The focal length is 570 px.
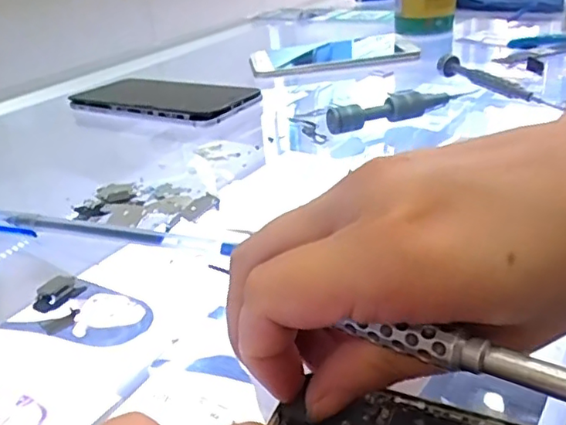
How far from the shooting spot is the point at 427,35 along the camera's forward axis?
0.60 m

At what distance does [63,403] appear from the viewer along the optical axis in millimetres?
490

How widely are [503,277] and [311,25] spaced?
2.372 ft

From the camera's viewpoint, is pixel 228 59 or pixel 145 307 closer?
pixel 145 307

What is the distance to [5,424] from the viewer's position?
47.2 centimetres

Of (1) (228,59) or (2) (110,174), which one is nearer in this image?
(1) (228,59)

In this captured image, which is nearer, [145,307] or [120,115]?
[120,115]

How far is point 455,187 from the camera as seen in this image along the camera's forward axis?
13.9 centimetres

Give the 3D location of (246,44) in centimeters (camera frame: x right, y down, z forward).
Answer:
(-5.0, -23.3, 79.9)

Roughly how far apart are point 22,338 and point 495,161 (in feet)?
1.78

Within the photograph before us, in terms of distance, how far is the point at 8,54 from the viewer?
2281 millimetres

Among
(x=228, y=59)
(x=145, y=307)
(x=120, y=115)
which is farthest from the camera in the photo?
(x=228, y=59)

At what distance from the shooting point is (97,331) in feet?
1.90

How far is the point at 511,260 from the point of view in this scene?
0.13 m

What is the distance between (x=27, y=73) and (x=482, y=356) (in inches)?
99.26

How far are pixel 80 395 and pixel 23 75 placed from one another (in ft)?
7.04

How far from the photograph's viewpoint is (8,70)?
229.2cm

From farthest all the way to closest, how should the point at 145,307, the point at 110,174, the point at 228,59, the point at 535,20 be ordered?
1. the point at 110,174
2. the point at 228,59
3. the point at 535,20
4. the point at 145,307

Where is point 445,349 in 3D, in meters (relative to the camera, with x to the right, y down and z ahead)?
(0.039, 0.032, 0.136)

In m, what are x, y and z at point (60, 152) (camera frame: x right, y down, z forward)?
(-0.362, -0.097, 0.936)

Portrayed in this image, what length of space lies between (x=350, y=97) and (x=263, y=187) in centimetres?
19.1

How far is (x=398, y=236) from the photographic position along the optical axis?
5.14 inches

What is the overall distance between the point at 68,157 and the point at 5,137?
0.336 ft
